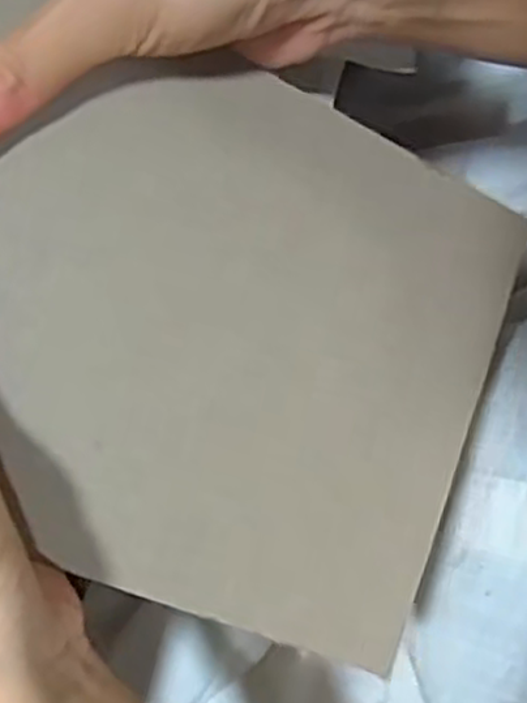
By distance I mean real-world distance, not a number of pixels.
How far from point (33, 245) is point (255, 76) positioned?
3.19 inches

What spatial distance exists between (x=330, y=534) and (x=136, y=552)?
57 mm

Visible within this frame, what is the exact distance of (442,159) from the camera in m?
0.495

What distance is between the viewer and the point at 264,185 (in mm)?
240

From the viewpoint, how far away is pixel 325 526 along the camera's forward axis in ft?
0.825

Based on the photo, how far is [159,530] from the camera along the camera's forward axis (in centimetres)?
23.2

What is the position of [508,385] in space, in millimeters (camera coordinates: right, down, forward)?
(88, 11, 326)

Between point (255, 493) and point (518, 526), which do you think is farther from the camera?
point (518, 526)

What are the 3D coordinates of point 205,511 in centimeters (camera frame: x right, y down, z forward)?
(-1.6, 4.3, 23.7)

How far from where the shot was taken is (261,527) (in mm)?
243

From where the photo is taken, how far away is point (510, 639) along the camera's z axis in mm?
321

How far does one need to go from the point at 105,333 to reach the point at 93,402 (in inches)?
0.72

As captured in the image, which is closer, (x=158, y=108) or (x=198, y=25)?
(x=198, y=25)

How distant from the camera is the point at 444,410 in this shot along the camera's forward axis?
0.887 feet

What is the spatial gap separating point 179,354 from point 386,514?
0.262ft

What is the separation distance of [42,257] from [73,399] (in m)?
0.038

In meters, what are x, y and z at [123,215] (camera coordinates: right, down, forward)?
(-0.037, -0.036, 0.223)

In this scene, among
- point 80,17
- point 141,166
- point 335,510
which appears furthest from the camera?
point 335,510

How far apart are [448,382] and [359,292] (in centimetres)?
4.3

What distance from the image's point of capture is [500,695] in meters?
0.317

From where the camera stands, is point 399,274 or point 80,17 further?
point 399,274

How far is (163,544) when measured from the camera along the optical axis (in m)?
0.232

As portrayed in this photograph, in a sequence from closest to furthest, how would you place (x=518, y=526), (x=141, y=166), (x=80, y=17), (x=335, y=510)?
(x=80, y=17) → (x=141, y=166) → (x=335, y=510) → (x=518, y=526)
